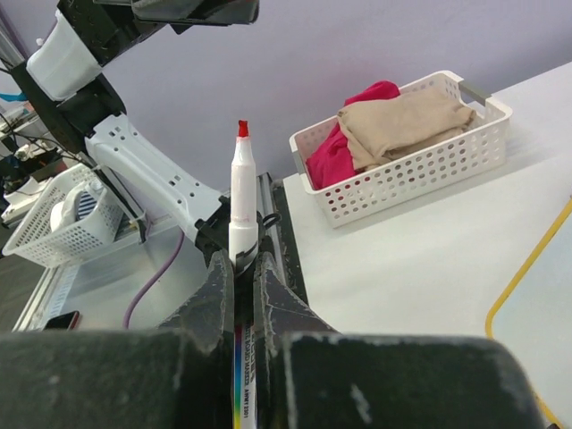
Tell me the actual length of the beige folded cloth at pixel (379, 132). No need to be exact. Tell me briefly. Looks like 178 mm.
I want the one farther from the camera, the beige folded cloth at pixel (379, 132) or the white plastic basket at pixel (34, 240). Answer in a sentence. The white plastic basket is further.
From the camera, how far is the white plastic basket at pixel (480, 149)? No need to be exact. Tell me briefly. 537 mm or so.
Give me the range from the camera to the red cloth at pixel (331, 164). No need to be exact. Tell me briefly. Somewhere near 627 mm.
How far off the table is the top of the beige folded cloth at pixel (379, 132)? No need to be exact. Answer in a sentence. It reaches 119 mm.
